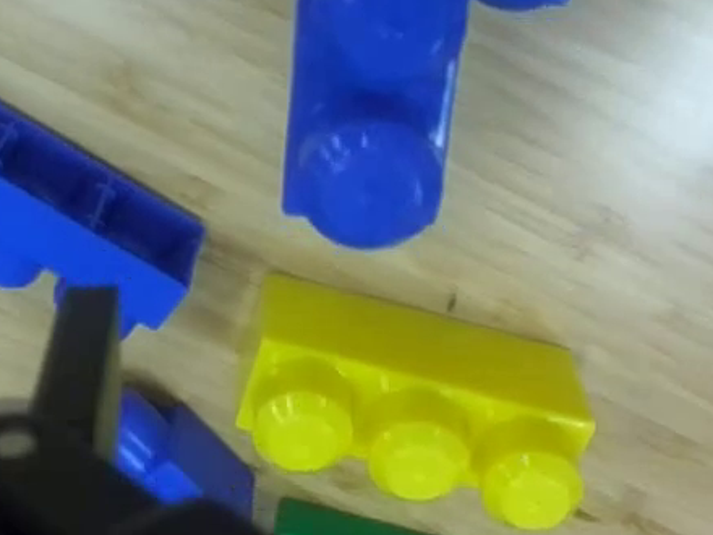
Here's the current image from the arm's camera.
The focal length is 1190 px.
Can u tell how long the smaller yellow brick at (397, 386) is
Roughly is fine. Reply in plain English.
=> Along its longest axis, the smaller yellow brick at (397, 386) measures 0.09 m.
